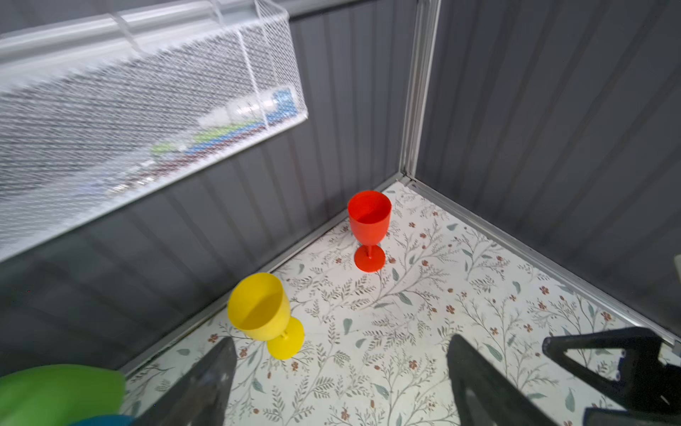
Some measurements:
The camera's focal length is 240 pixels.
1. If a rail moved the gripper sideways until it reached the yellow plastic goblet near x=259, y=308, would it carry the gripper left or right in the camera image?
left
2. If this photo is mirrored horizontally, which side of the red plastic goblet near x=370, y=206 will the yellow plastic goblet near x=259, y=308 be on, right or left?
right
